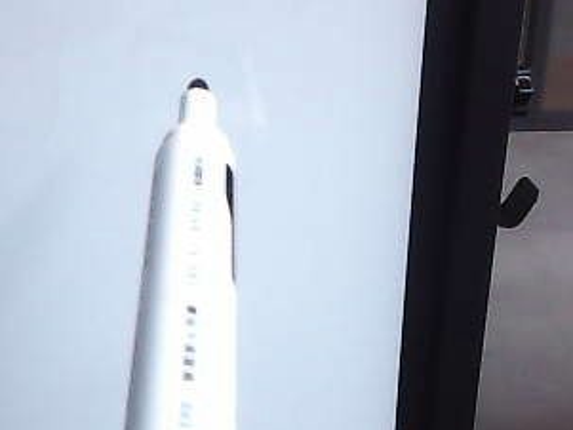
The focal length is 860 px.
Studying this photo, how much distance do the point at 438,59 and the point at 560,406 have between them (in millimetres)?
1403

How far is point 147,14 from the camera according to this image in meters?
0.367

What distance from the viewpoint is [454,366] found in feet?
1.407

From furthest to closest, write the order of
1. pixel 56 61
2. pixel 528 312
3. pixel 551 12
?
pixel 551 12 → pixel 528 312 → pixel 56 61

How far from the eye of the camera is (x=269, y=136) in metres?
0.392

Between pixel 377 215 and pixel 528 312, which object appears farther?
pixel 528 312

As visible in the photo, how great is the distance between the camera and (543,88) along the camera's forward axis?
9.684 feet

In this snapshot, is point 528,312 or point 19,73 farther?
point 528,312

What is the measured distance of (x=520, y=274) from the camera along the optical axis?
6.895 feet

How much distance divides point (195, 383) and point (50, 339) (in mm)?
326

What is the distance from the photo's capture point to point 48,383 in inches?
16.82

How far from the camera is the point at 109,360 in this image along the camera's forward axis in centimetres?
42.6

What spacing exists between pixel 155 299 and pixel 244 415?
0.337m

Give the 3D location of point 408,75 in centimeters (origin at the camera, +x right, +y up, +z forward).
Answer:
(5.3, 6.1, 38.8)

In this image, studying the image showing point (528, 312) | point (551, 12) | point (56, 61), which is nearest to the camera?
point (56, 61)

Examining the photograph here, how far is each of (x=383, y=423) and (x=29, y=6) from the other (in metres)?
0.270

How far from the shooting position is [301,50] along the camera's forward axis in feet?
1.243

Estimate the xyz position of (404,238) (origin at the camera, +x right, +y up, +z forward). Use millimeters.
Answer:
(57, -12, 417)

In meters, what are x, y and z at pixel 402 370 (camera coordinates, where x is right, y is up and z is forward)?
(0.060, -0.080, 0.442)

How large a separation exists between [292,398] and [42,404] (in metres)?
0.128

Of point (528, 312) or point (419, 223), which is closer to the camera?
point (419, 223)

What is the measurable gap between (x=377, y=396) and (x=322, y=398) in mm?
29

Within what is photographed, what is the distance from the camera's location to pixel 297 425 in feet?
1.480
